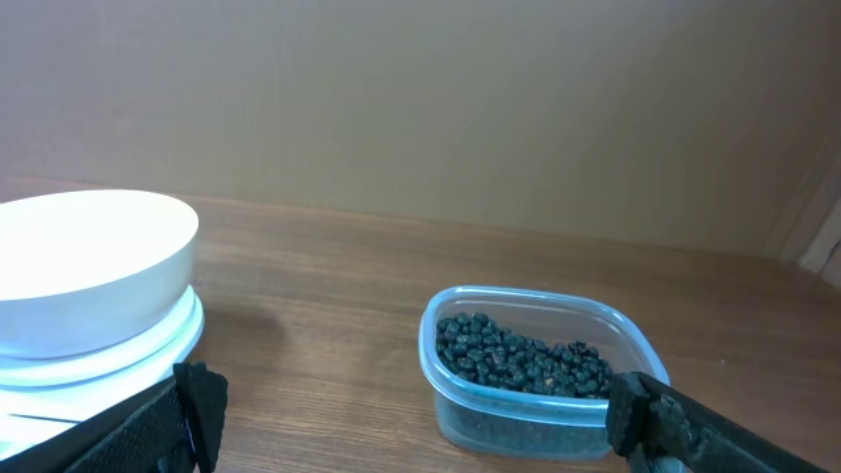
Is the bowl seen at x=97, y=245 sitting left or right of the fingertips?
left
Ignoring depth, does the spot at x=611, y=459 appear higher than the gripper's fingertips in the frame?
no
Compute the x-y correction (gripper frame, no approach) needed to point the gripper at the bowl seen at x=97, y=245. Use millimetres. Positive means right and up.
[-280, -89]
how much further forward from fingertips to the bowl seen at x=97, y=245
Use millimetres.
258
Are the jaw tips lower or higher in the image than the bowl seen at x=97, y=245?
lower
